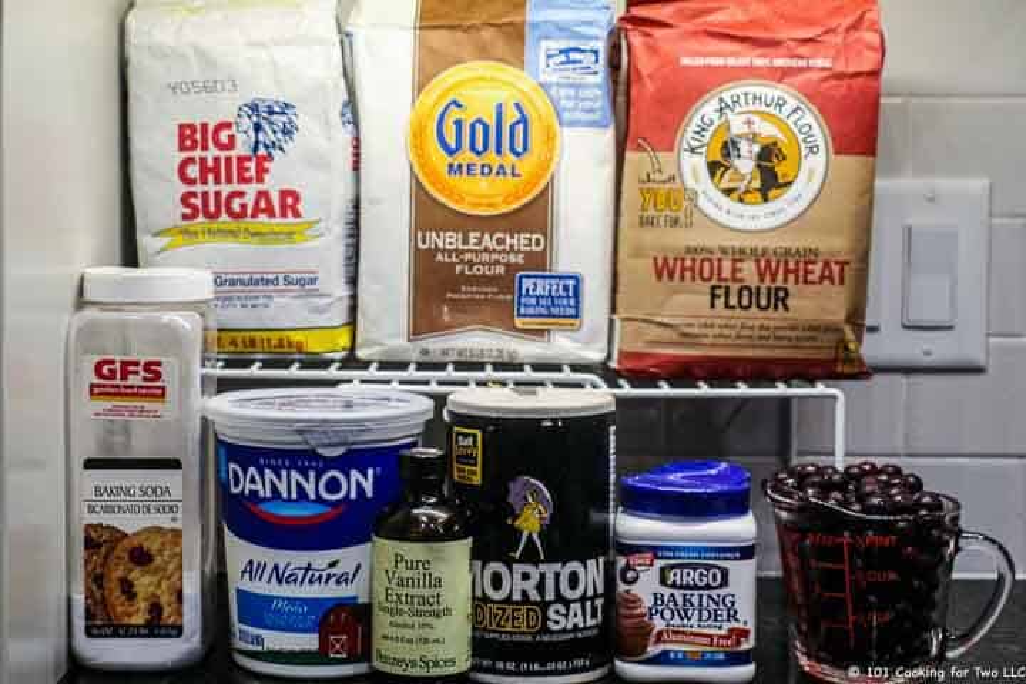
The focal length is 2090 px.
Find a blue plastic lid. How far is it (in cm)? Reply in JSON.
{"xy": [688, 490], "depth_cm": 105.6}
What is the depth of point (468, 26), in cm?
118.2
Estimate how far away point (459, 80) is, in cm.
117.8
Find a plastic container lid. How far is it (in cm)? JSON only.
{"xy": [318, 416], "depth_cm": 104.6}
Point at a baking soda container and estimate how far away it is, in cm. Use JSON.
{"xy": [141, 470], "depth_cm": 107.5}
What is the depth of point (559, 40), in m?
1.178
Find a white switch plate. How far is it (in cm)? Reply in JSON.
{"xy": [926, 285], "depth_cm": 126.7}
